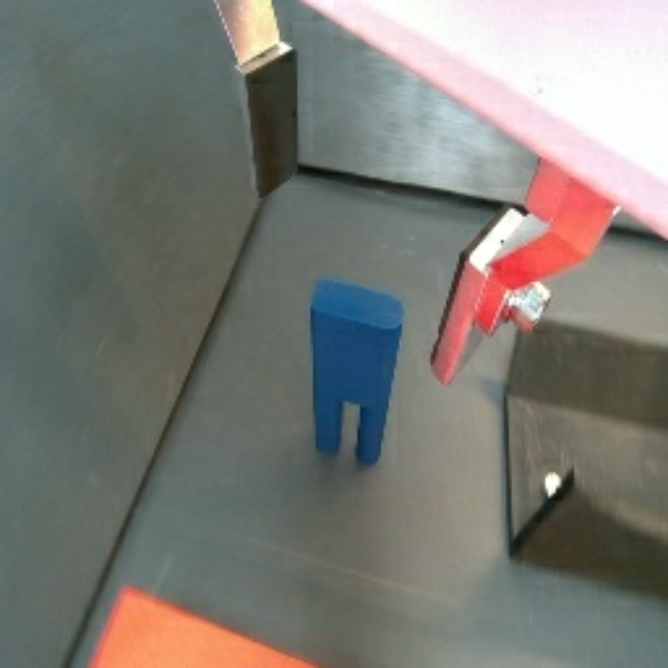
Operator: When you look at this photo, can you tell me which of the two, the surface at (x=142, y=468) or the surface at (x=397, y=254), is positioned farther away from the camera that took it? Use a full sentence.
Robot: For the surface at (x=142, y=468) versus the surface at (x=397, y=254), the deeper object is the surface at (x=397, y=254).
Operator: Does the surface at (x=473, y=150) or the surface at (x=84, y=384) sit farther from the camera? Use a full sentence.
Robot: Between the surface at (x=473, y=150) and the surface at (x=84, y=384), the object deeper in the scene is the surface at (x=473, y=150).
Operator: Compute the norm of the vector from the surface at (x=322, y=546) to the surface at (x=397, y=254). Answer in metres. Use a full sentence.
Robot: A straight line from the surface at (x=322, y=546) to the surface at (x=397, y=254) would be 0.185 m long.
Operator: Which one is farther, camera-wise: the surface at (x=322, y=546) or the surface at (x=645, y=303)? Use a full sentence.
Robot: Given the surface at (x=322, y=546) and the surface at (x=645, y=303), the farther one from the lens is the surface at (x=645, y=303).
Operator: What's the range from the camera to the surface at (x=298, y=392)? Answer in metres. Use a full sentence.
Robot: From the viewpoint of this photo, the surface at (x=298, y=392) is 0.270 m away.
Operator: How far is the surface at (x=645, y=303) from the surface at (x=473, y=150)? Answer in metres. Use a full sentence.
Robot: The estimated distance from the surface at (x=473, y=150) to the surface at (x=645, y=303) is 0.160 m.
